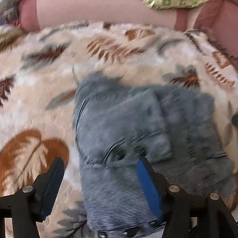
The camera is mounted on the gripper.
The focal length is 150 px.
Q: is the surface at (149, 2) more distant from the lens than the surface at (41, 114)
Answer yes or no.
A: Yes
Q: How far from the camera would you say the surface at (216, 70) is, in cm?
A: 43.1 cm
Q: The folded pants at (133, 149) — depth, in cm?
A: 17.4 cm
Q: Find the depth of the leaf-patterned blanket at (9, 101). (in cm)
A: 23.6 cm
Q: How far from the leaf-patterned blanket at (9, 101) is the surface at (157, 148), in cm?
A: 28.6 cm
